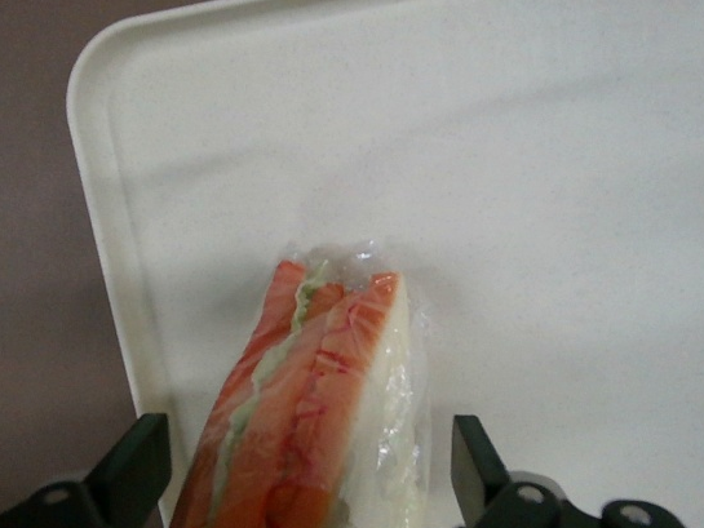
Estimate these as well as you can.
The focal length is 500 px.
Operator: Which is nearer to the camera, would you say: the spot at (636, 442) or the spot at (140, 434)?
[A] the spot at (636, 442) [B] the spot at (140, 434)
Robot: B
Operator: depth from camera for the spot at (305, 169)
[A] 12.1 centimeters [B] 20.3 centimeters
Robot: B
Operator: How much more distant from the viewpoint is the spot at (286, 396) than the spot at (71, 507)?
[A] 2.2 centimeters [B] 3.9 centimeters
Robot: B
